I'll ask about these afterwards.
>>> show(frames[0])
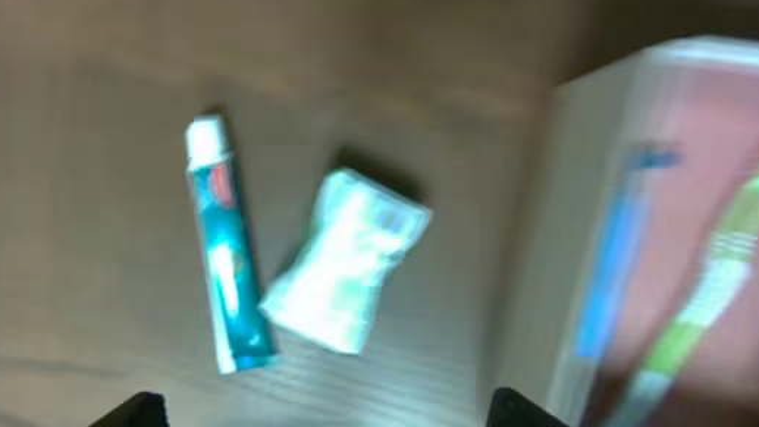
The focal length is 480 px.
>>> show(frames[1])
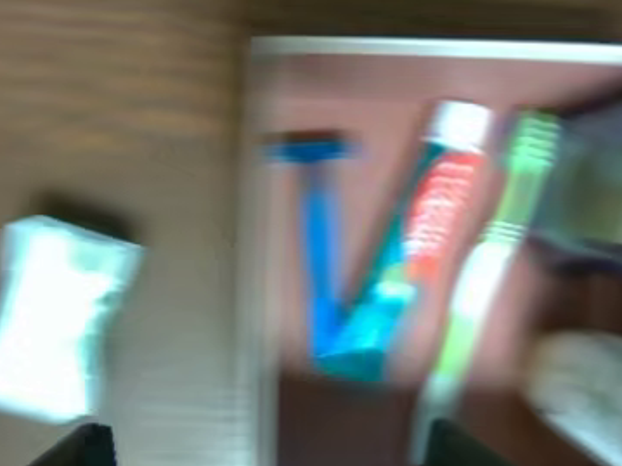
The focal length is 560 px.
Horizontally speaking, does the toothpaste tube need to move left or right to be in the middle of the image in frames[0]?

right

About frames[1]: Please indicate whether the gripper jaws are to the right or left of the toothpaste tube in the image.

left

